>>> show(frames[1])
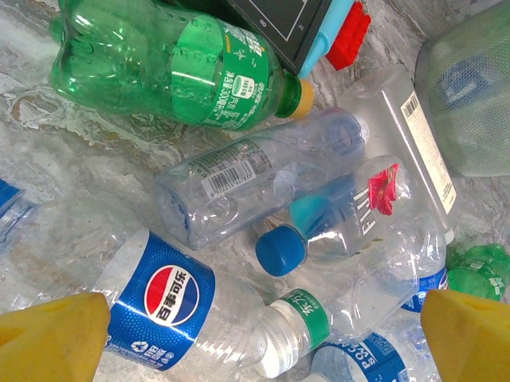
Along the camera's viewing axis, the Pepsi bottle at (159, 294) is 13.6 cm out.
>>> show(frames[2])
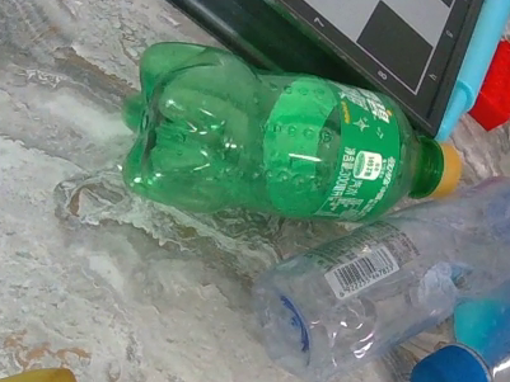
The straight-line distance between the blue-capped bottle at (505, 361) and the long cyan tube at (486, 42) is 20.5 cm.
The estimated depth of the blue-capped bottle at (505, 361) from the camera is 20.4 cm.
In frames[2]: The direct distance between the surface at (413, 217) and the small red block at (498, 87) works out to 16.4 cm.
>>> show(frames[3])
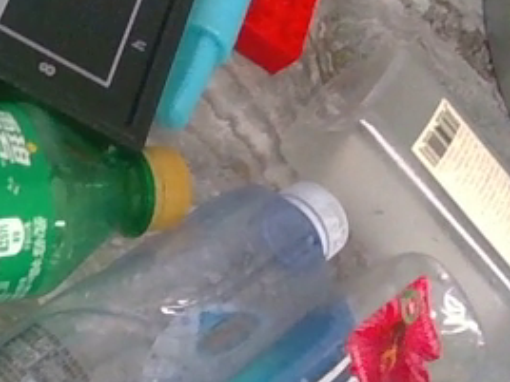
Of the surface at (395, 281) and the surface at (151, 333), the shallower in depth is the surface at (151, 333).
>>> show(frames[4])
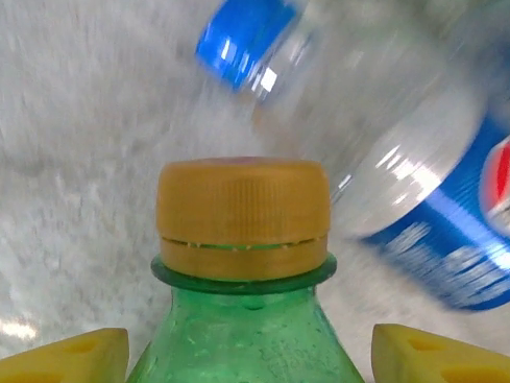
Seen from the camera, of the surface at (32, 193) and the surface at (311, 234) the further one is the surface at (32, 193).
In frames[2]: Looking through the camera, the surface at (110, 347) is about 19.0 cm away.
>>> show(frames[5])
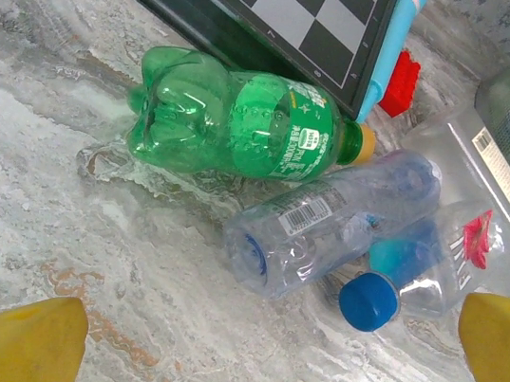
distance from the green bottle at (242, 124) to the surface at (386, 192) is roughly 10.4 cm
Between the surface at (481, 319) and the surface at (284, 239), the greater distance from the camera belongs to the surface at (284, 239).
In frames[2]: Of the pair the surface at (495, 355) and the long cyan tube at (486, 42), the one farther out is the long cyan tube at (486, 42).
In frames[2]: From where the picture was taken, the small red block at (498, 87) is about 31.9 cm away.
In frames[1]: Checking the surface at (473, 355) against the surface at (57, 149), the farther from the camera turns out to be the surface at (57, 149).
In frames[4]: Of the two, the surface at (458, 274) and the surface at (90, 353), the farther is the surface at (458, 274).
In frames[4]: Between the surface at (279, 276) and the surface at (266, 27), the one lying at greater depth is the surface at (266, 27).
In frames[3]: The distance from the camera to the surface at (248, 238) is 25.5 cm.
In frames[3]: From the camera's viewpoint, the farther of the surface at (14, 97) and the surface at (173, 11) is the surface at (173, 11).
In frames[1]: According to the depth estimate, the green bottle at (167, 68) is 14.5 cm from the camera.
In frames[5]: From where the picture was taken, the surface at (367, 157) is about 25.6 cm away.
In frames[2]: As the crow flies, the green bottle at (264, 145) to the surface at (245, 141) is 0.7 cm.
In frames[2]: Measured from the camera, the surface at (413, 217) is 21.3 cm away.
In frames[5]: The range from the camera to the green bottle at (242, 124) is 18.3 cm.
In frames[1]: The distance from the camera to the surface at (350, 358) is 23.2 cm.
